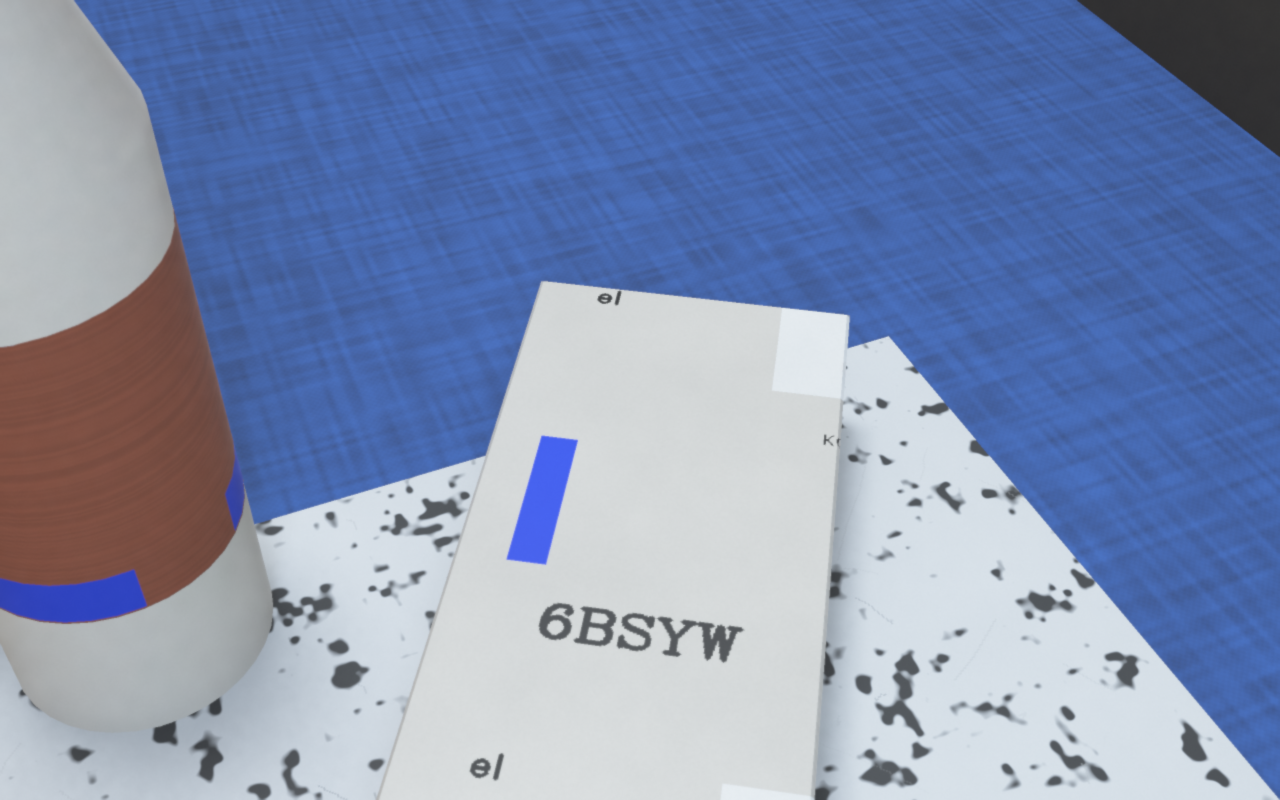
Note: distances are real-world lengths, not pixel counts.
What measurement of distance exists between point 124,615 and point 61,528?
0.03m

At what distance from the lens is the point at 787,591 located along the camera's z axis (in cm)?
30.5

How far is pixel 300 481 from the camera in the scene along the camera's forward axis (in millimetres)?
377

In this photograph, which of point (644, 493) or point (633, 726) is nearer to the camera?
point (633, 726)

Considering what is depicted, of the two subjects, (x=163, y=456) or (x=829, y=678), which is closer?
(x=163, y=456)

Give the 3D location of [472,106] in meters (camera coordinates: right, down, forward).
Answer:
(-0.059, -0.104, 0.507)

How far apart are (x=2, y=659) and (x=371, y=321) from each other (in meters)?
0.14

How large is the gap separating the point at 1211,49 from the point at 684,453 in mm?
446

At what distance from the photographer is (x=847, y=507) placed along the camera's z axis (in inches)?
14.71

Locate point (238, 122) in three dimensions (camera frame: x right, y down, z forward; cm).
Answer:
(-13.9, -9.6, 49.8)

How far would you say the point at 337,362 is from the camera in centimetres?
41.1

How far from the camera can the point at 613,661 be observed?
0.29m

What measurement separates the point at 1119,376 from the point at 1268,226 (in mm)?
98

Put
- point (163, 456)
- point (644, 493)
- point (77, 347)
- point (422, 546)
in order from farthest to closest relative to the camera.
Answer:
point (422, 546)
point (644, 493)
point (163, 456)
point (77, 347)

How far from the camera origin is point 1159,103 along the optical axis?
1.695ft

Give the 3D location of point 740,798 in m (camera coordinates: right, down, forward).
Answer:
(0.019, 0.075, 0.269)

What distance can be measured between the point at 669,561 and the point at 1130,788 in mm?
113

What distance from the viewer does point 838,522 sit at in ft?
1.21

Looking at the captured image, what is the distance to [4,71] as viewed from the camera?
222 mm

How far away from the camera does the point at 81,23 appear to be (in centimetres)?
23.9

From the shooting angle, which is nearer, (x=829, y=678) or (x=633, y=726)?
(x=633, y=726)

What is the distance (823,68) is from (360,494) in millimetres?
256

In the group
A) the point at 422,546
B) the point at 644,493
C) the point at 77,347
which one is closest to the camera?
the point at 77,347
